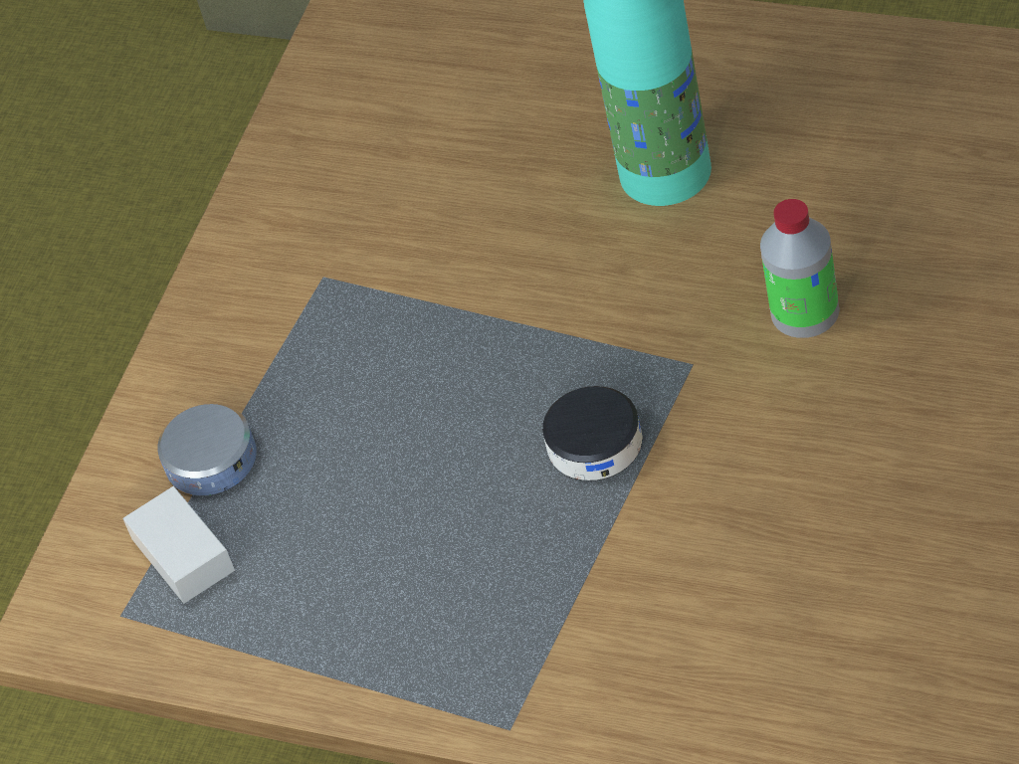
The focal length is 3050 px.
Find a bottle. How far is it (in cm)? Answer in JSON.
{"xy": [799, 272], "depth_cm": 267.2}
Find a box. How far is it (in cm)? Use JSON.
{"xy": [178, 544], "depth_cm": 266.8}
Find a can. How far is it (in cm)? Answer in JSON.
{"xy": [592, 433], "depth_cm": 266.7}
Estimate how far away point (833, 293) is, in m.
2.721
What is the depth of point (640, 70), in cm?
273.3
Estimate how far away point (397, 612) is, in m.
2.623
